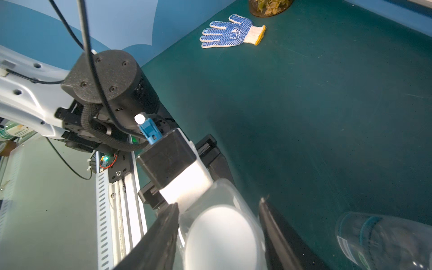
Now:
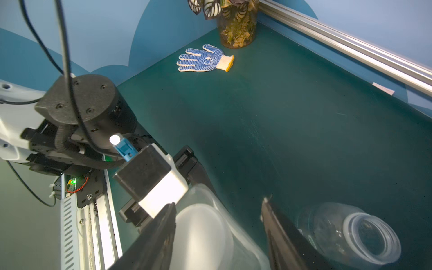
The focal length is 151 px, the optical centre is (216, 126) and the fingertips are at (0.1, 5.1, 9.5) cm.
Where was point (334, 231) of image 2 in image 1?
[409, 260]
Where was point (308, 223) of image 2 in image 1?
[360, 237]
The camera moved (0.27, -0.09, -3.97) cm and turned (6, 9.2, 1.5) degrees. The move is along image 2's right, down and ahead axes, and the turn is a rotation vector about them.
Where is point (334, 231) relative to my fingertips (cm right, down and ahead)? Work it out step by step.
In image 1: (409, 260)
Lens distortion: small
Without the rotation = (409, 260) rotated by (-6, -9.2, -1.5) degrees = (372, 259)
Disparity in x = 372 - 334 = 38 px
Pixels from centre = 372 - 216 = 156 px
Depth = (focal length × move right - pixels from centre × move ahead) / disparity = (151 × 0.27 - 156 × (-3.97)) / 38 = (40.77 - (-619.32)) / 38 = 660.09 / 38 = 17.4 cm
Right of the camera ≈ 13.6 cm
Down from the camera ≈ 11.3 cm
From the fingertips = (right, down, depth) - fingertips = (13.6, 11.3, 17.4) - (0.1, 5.1, 9.5) = (13.5, 6.2, 7.9) cm
Would the fingertips close on that exact spot? no
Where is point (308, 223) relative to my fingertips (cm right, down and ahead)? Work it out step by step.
In image 1: (360, 237)
Lens distortion: small
Without the rotation = (360, 237) rotated by (-6, -9.2, -1.5) degrees = (331, 243)
Disparity in x = 331 - 308 = 23 px
Pixels from centre = 331 - 216 = 115 px
Depth = (focal length × move right - pixels from centre × move ahead) / disparity = (151 × 0.27 - 115 × (-3.97)) / 23 = (40.77 - (-456.55)) / 23 = 497.32 / 23 = 21.6 cm
Right of the camera ≈ 13.2 cm
Down from the camera ≈ 12.9 cm
From the fingertips = (right, down, depth) - fingertips = (13.2, 12.9, 21.6) - (0.1, 5.1, 9.5) = (13.1, 7.8, 12.1) cm
Would the fingertips close on that exact spot? no
